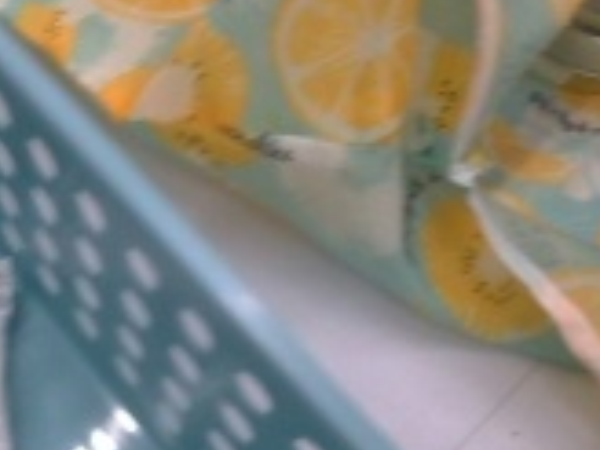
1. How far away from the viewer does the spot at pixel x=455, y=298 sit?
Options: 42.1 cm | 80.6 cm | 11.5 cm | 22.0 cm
22.0 cm
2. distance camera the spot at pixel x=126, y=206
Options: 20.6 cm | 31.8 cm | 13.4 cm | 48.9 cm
13.4 cm
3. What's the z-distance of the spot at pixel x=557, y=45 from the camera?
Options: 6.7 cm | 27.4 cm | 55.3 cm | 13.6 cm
27.4 cm
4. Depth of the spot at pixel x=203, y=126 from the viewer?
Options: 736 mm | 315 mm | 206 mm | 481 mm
206 mm
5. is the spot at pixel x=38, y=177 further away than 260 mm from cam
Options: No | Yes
No
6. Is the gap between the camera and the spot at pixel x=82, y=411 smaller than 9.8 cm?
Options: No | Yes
No
